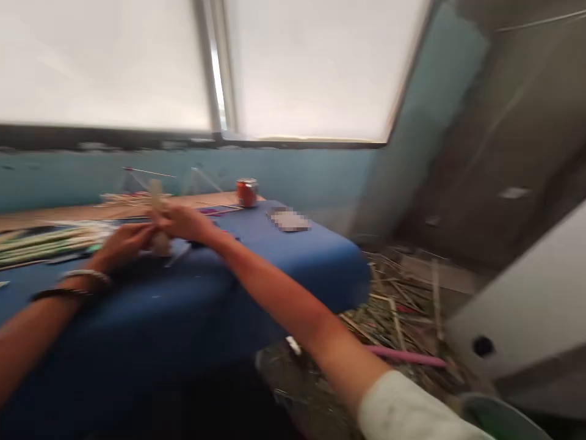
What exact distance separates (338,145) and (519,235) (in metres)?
1.618

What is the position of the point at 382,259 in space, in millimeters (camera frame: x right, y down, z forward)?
(599, 354, 1310)

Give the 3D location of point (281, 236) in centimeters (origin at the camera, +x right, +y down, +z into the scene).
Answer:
(-2.7, 5.0, 43.4)

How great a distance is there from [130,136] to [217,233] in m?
0.602

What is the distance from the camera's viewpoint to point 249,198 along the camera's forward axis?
1.934ft

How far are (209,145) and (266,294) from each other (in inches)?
28.12

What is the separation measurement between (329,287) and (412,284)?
1.280 meters

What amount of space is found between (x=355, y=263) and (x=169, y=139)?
748 mm

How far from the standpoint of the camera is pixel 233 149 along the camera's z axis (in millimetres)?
765

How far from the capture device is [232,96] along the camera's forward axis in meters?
0.657

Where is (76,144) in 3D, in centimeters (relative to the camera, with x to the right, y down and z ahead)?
(-66.3, -30.6, 57.4)

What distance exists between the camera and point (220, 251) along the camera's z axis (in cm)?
30.8

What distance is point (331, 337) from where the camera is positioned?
22.3cm

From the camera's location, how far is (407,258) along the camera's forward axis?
150.5 centimetres

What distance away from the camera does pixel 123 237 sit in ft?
1.010

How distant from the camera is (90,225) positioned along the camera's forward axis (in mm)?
409

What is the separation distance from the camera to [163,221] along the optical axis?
319 mm
